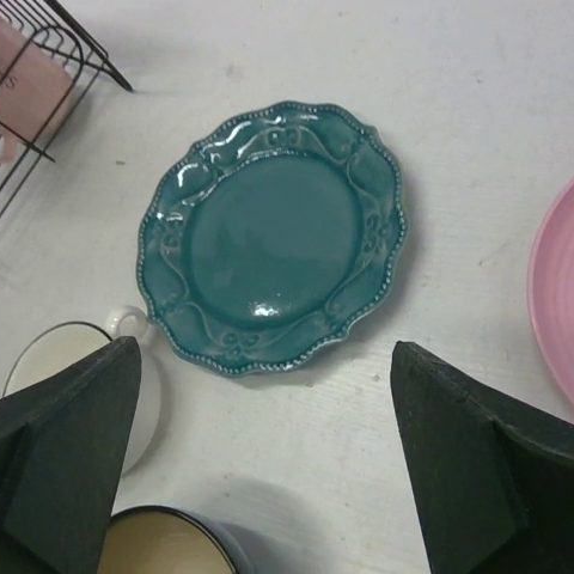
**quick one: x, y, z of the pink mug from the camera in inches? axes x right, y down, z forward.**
(-8.5, -6.4, 18.0)

